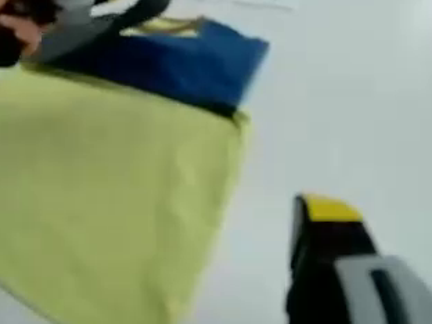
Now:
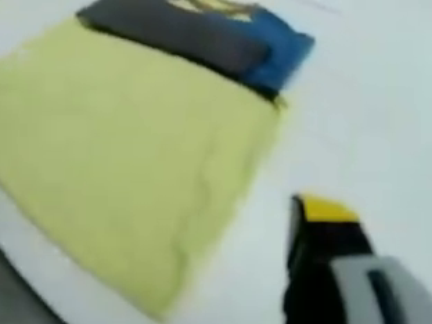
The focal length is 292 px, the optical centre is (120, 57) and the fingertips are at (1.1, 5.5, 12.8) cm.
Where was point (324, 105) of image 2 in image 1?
[288, 110]
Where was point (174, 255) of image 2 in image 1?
[149, 297]
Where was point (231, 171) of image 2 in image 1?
[198, 198]
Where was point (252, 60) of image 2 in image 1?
[204, 77]
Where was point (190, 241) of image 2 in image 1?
[165, 279]
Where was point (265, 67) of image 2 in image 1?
[218, 82]
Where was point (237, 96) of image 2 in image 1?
[193, 119]
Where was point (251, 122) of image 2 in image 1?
[211, 144]
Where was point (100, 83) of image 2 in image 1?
[50, 130]
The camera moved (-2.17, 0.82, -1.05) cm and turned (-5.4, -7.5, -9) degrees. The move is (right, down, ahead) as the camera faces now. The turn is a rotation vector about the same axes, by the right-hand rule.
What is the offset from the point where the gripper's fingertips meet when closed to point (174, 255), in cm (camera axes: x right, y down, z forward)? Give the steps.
Match in image 1: (149, 297)
Lens distortion: too large to triangulate
Depth ≈ 17.4 cm
Right of the camera ≈ 3.9 cm
Down from the camera ≈ 14.4 cm
Offset = (right, down, depth) − fingertips = (3.9, 14.4, 17.4) − (1.1, 5.5, 12.8) = (2.8, 8.9, 4.6) cm
Between the fingers? no
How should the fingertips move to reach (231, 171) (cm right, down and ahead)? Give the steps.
Match in image 1: (198, 198)
Lens distortion: too large to triangulate
Depth ≈ 22.5 cm
Right of the camera ≈ 9.6 cm
Down from the camera ≈ 9.7 cm
Offset = (right, down, depth) − fingertips = (9.6, 9.7, 22.5) − (1.1, 5.5, 12.8) = (8.5, 4.2, 9.7) cm
Between the fingers? no
